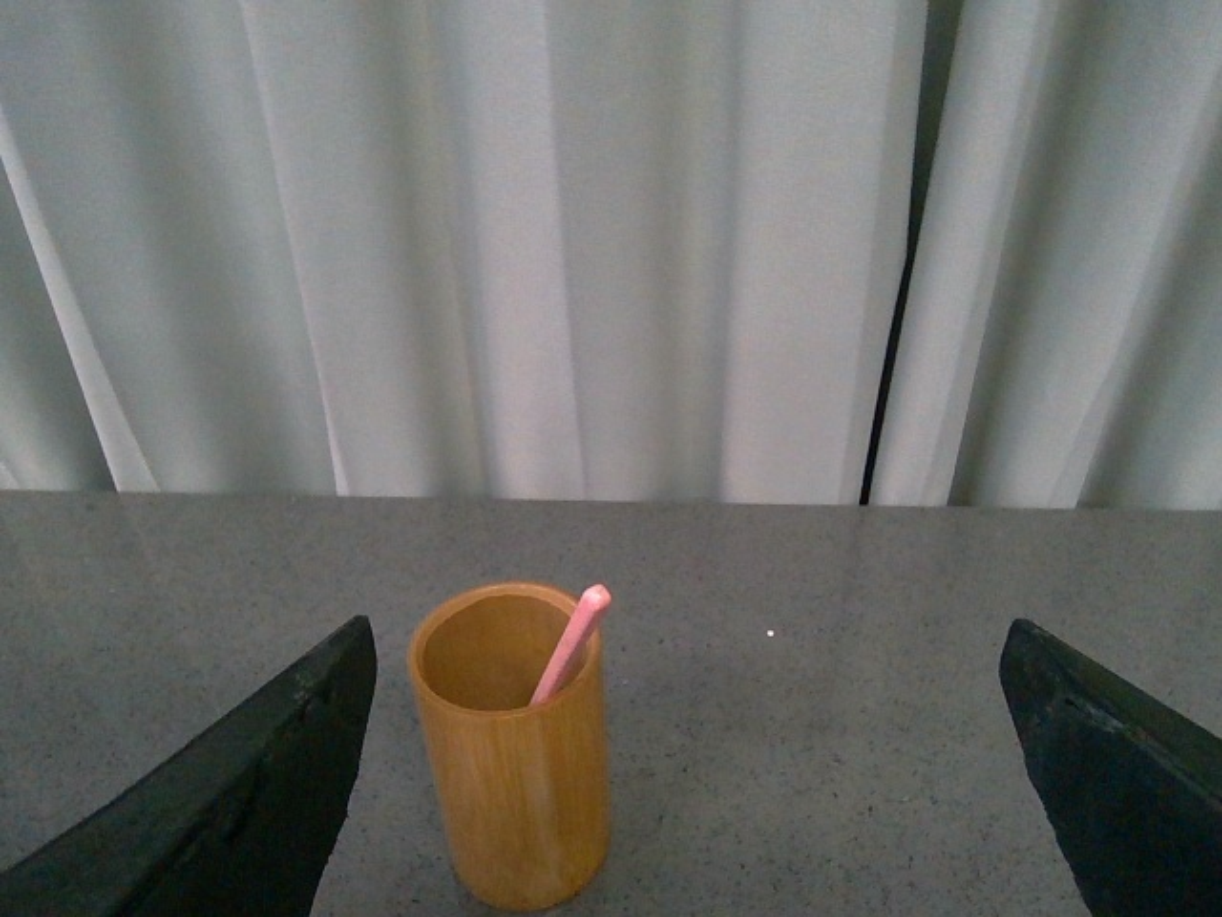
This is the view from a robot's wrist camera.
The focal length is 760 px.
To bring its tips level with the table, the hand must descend 0.277 metres.
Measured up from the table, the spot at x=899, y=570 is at 0.000 metres.
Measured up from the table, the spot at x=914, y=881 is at 0.000 metres.
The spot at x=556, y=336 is 0.150 metres above the table.
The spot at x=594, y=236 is 0.225 metres above the table.
